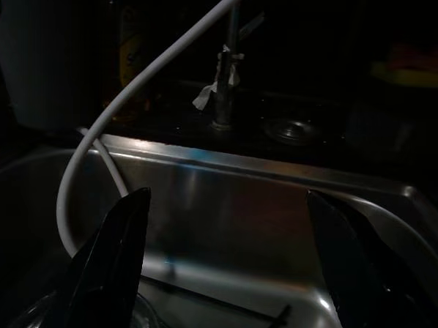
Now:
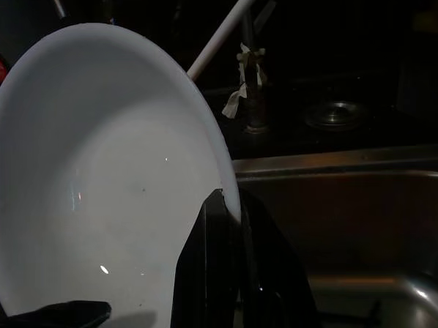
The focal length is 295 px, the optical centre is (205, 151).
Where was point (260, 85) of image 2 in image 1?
[231, 85]
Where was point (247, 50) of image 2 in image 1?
[227, 49]
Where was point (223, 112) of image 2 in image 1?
[194, 102]
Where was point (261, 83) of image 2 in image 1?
[232, 83]
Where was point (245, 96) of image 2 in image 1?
[215, 90]
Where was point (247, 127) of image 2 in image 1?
[212, 122]
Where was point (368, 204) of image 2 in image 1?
[299, 215]
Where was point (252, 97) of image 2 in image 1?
[221, 92]
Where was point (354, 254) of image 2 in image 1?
[279, 259]
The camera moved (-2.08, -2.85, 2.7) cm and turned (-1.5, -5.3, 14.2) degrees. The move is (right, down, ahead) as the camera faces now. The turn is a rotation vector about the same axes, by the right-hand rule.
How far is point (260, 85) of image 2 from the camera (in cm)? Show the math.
Match in image 1: (231, 85)
Lens distortion: small
With the camera's turn undone = (231, 85) rotated by (1.5, 5.3, -14.2) degrees = (240, 68)
Parallax in x = 240 - 260 = -20 px
Pixels from centre = 240 - 205 = 35 px
Depth = (focal length * move right - pixels from centre * move ahead) / parallax = (295 * (-2.08) - 35 * 2.7) / (-20) = (-613.6 - 94.5) / (-20) = -708.1 / (-20) = 35.4 cm
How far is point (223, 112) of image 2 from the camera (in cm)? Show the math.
Match in image 1: (194, 102)
Lens distortion: small
With the camera's turn undone = (194, 102) rotated by (1.5, 5.3, -14.2) degrees = (208, 95)
Parallax in y = 95 - 112 = -17 px
Pixels from centre = 95 - 151 = -56 px
Depth = (focal length * move down - pixels from centre * move ahead) / parallax = (295 * (-2.85) - (-56) * 2.7) / (-17) = (-840.75 - (-151.2)) / (-17) = -689.55 / (-17) = 40.6 cm
